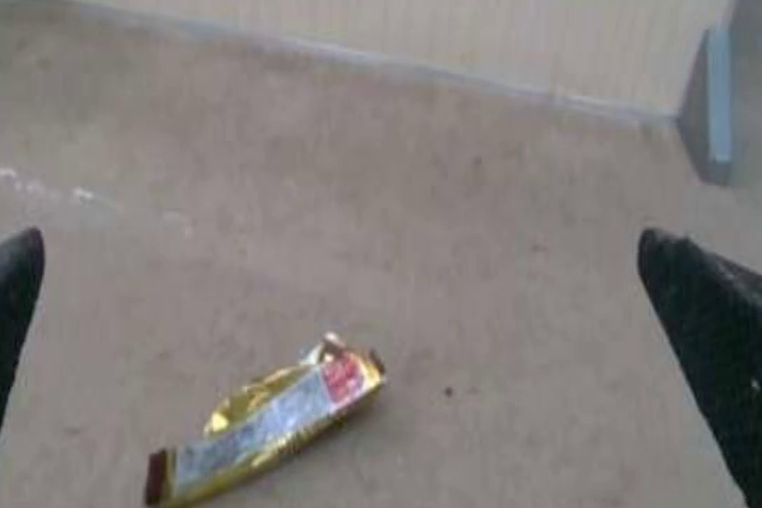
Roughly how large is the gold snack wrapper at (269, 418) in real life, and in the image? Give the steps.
Actual size ≈ 19.2 cm
Edge pixels: (145, 497), (373, 354)
Size in pixels = √((373 - 145)² + (497 - 354)²) = 269 px
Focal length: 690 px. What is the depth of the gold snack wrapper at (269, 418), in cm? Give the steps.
Depth = focal length × actual size / size in pixels = 690 × 19.2 / 269 = 49.2 cm
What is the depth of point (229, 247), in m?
0.693
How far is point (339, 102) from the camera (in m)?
0.947
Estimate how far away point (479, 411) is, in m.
0.553
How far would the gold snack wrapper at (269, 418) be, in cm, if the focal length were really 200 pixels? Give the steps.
Depth = focal length × actual size / size in pixels = 200 × 19.2 / 269 = 14.3 cm
